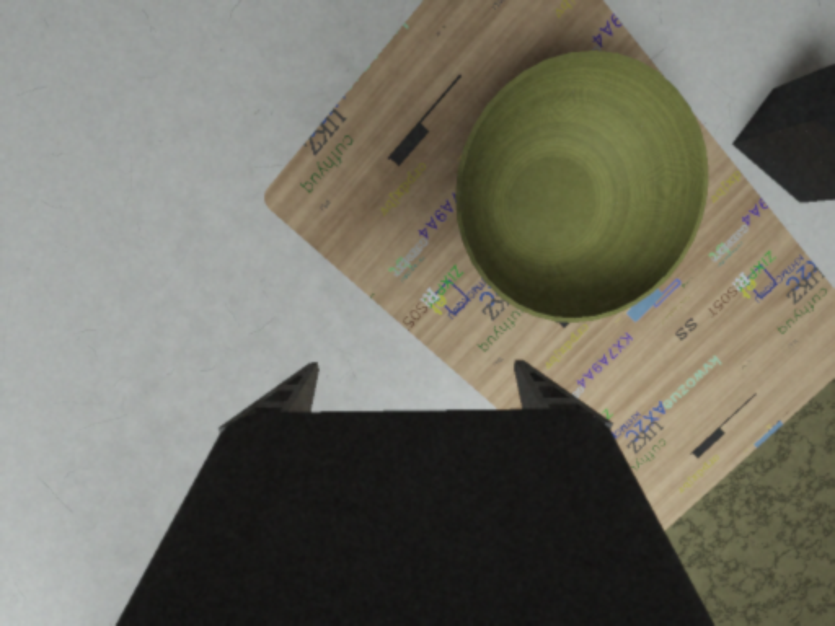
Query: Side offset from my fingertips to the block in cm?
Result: 24.2 centimetres to the right
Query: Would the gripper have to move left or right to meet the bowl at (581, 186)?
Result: right
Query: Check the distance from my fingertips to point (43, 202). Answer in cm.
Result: about 28.8 centimetres
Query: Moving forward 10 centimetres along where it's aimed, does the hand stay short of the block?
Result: yes
